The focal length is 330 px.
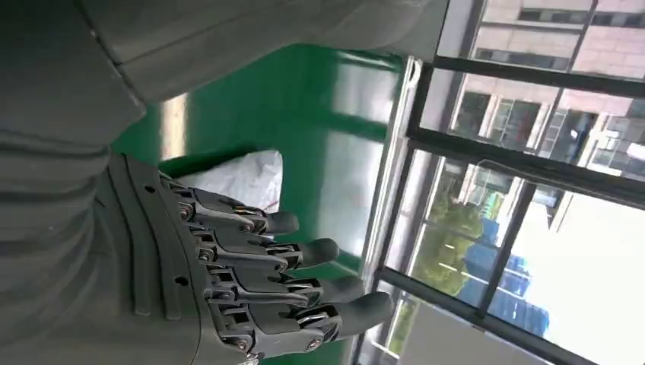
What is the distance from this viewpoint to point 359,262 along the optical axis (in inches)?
32.89

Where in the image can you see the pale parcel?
(244, 175)
